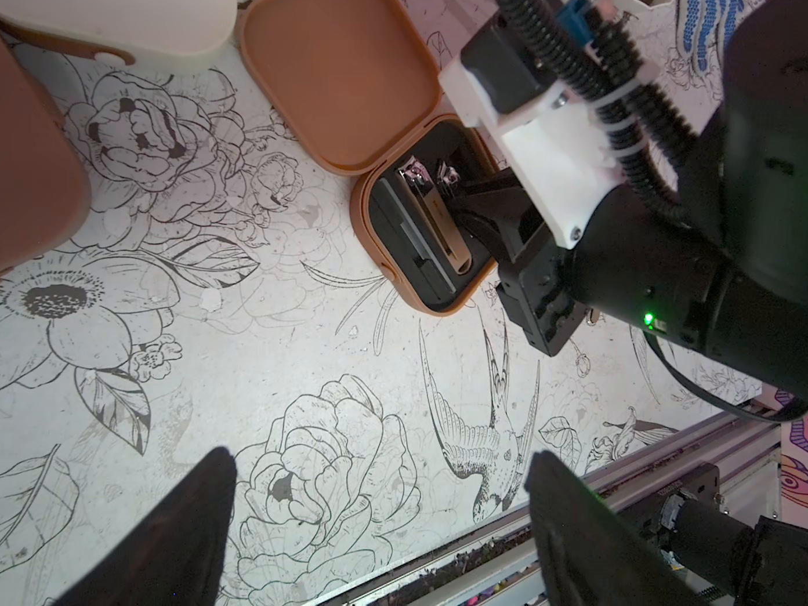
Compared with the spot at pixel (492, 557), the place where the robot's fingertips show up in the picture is higher.
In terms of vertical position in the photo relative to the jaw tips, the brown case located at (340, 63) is further up.
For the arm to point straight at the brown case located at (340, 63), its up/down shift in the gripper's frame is 77 millimeters up.
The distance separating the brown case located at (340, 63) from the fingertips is 220 millimeters.
